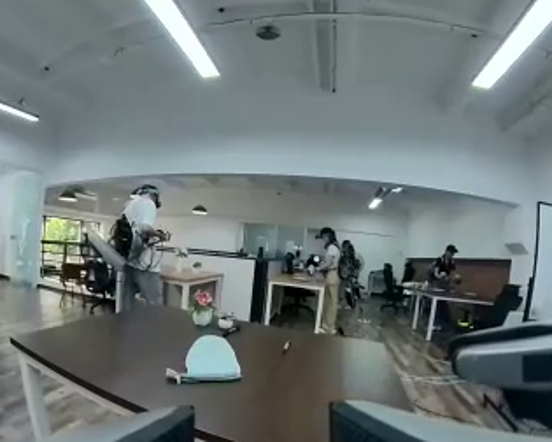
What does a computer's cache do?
It keeps frequently used data close at hand so it can be accessed faster.

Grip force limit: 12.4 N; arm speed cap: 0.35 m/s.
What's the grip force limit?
12.4 N

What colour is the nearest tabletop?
Dark brown

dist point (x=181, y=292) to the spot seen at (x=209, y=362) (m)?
roughly 2.18 meters

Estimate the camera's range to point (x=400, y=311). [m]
I'd estimate 5.18 meters.

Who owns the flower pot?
I can't tell who owns it from the photo.

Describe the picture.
A wide view of a bright office-like room shows a dark table with a light blue item and a small flower pot on it, while several people stand near other desks behind.

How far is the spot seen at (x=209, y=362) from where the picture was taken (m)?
Roughly 0.65 meters.

